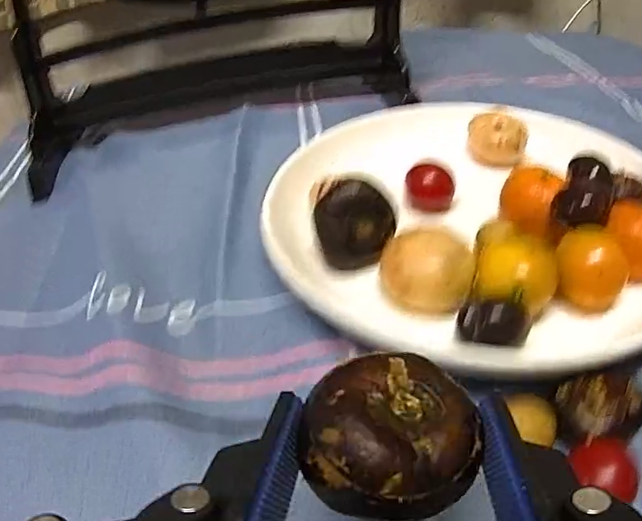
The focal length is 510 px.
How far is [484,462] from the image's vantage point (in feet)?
0.339

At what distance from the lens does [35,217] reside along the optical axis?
358mm

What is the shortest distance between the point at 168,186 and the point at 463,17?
945 mm

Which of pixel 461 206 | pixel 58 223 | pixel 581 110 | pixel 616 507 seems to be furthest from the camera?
pixel 581 110

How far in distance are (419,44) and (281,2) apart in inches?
8.89

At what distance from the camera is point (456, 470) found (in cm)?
9.9

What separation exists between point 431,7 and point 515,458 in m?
1.139

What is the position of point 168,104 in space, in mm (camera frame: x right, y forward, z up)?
(-146, 450, 146)

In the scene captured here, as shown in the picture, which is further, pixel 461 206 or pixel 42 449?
pixel 461 206

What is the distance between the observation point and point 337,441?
0.101 m

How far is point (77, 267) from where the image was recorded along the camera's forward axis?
0.296 meters

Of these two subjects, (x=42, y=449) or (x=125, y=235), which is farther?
(x=125, y=235)

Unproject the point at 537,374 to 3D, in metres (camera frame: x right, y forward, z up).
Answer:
(0.085, 0.183, -0.045)

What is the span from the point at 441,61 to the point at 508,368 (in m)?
0.445

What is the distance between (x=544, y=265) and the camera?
20.9 centimetres

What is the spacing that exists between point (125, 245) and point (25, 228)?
0.113 metres

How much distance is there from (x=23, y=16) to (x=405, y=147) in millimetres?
367

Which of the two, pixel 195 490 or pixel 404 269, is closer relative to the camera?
pixel 195 490

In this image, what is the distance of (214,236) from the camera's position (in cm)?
31.1

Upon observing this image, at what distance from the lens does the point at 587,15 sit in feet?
3.303

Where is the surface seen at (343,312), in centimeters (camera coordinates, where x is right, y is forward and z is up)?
(0.9, 20.6, -2.1)

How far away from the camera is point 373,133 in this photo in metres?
0.356

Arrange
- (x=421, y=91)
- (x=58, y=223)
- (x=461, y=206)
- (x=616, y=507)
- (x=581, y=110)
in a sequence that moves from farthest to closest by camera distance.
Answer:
(x=421, y=91)
(x=581, y=110)
(x=58, y=223)
(x=461, y=206)
(x=616, y=507)
